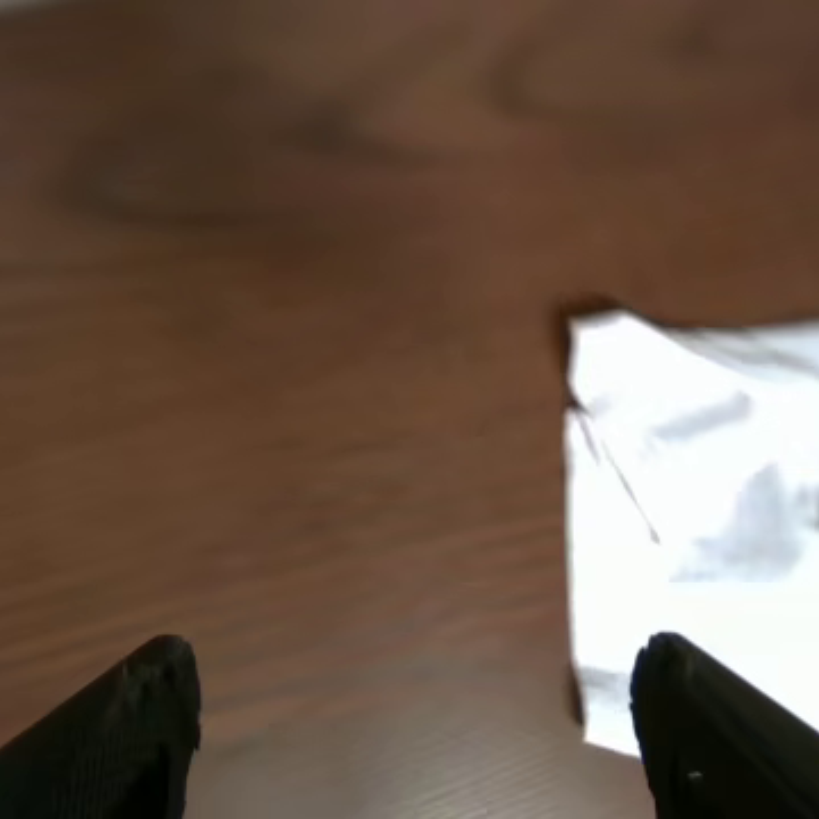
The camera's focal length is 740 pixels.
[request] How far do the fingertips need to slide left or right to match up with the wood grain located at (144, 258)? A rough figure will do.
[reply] left 12 cm
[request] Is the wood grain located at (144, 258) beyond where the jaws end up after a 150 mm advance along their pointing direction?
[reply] yes
